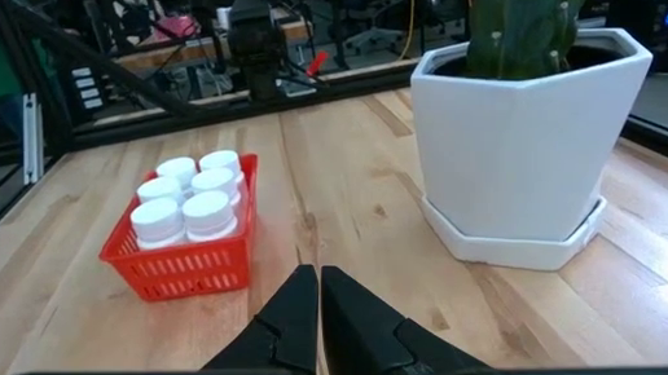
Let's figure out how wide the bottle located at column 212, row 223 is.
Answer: 1.4 inches
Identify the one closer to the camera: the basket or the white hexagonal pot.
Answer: the white hexagonal pot
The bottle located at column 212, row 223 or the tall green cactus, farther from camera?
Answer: the bottle
